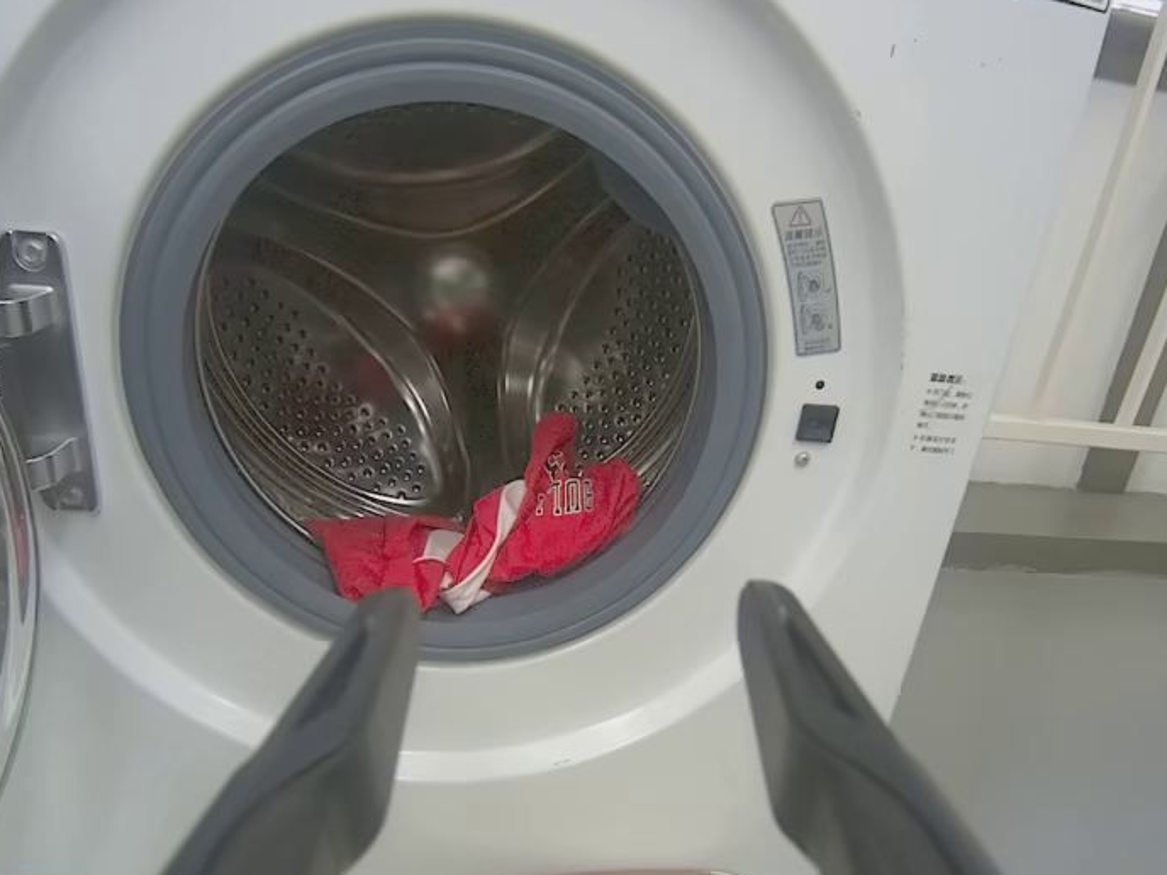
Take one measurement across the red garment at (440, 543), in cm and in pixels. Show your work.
True span ≈ 20.6 cm
Edge pixels: (338, 589), (625, 462)
Apparent span = √((625 − 338)² + (589 − 462)²) = 314 px
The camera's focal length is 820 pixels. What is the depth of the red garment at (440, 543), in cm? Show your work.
Depth = focal length × true span / apparent span = 820 × 20.6 / 314 = 53.8 cm
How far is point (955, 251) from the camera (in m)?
0.42
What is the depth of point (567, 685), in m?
0.53
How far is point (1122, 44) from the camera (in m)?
1.27
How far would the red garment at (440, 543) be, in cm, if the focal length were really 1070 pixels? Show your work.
Depth = focal length × true span / apparent span = 1070 × 20.6 / 314 = 70.2 cm
